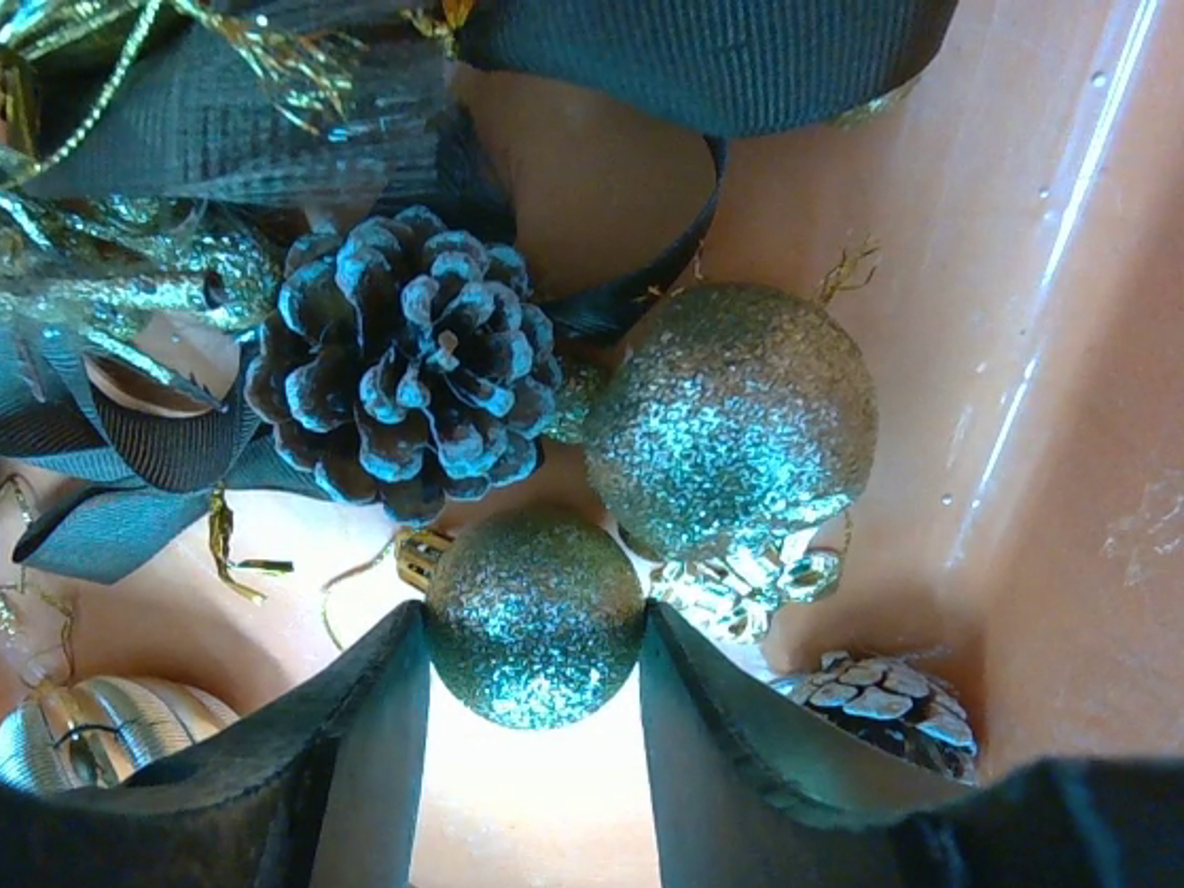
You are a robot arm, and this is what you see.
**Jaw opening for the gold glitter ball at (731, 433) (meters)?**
Probably around 0.036 meters.

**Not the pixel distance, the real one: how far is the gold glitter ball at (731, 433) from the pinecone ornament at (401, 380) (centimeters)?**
That's roughly 3.8 centimeters.

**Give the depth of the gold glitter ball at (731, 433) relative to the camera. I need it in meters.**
That's 0.096 meters.

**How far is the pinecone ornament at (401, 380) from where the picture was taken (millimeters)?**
Maybe 88 millimeters.

